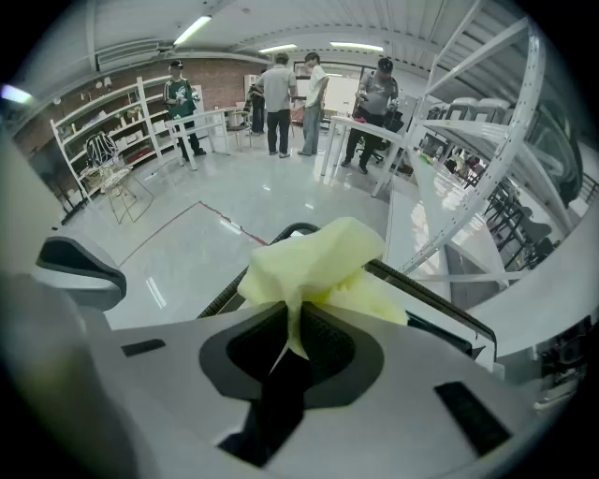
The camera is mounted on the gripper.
Input: Please tell me the depth of the yellow cloth as seen from the camera. Report lengths in m. Number only.
Output: 0.10
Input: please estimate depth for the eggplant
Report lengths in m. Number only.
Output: no eggplant in this image
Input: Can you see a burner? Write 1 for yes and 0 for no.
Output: 0
Input: Find how much deeper point (397, 190) is than point (278, 285) in this image. Report lengths in m. Number only.
Output: 1.40
